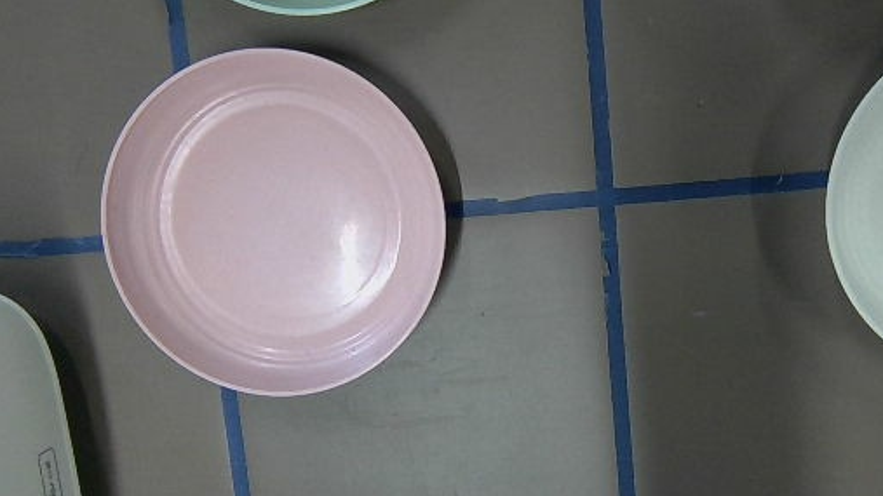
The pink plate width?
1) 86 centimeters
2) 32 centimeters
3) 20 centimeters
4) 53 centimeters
3) 20 centimeters
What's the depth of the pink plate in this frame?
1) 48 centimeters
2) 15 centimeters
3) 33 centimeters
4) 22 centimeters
1) 48 centimeters
